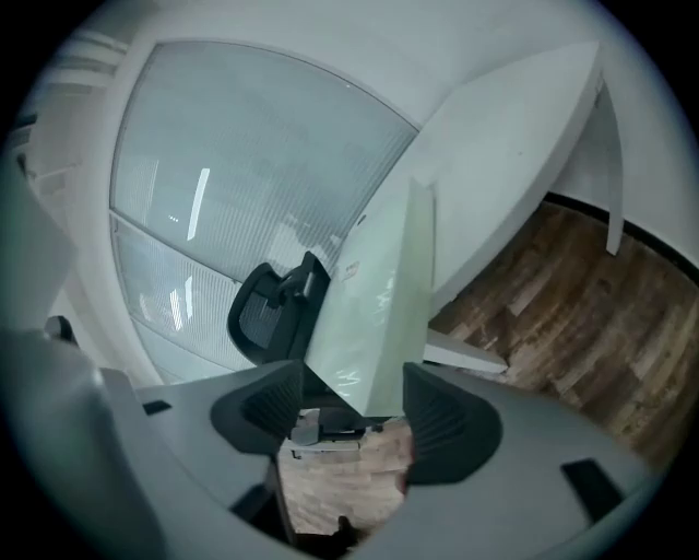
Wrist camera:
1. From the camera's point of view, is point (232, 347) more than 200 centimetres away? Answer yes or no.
no
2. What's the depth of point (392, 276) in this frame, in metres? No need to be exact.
approximately 0.17 metres
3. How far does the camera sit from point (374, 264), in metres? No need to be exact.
approximately 0.22 metres
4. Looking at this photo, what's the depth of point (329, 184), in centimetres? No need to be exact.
approximately 65 centimetres
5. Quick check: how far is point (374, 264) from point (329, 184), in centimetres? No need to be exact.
approximately 60 centimetres
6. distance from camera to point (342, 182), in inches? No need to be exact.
approximately 26 inches
